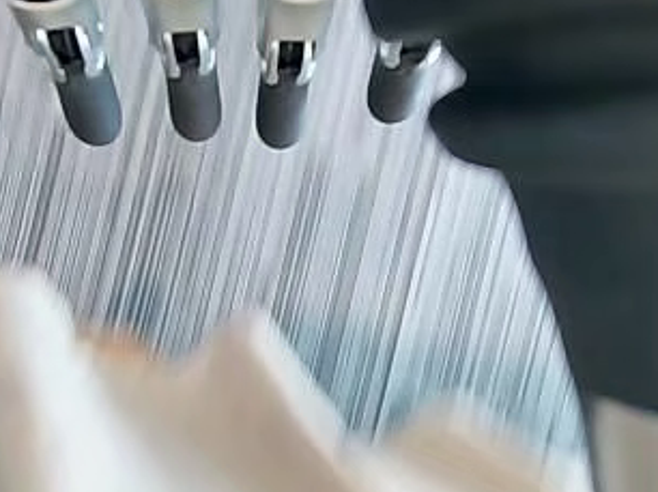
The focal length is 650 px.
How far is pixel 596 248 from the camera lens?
0.228 ft

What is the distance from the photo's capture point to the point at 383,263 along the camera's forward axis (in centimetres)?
78.5

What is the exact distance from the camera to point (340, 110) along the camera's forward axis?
73.0 cm

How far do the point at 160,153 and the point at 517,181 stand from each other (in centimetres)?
58.4

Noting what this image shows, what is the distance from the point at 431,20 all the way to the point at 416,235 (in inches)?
29.43

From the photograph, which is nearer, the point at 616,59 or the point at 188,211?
the point at 616,59

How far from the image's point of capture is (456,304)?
33.53 inches

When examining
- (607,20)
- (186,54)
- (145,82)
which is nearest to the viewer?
(607,20)

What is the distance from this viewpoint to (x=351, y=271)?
2.500 ft

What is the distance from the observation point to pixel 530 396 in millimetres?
934

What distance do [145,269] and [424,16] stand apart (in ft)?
1.95

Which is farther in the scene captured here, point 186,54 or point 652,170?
point 186,54

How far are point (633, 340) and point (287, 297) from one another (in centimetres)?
65.1

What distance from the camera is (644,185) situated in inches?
2.48

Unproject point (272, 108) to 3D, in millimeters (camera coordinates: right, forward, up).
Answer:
(-16, 174, 37)

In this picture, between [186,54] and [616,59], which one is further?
[186,54]

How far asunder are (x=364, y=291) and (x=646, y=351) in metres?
0.70

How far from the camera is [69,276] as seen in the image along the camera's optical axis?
58.5 centimetres

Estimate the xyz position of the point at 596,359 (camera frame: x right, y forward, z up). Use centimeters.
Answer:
(2.8, 7.7, -1.2)

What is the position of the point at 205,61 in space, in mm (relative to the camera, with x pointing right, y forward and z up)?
(-32, 163, 48)

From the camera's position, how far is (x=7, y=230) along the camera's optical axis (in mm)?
548

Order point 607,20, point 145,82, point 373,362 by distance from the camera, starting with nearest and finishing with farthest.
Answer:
point 607,20
point 145,82
point 373,362

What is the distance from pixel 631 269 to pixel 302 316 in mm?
669
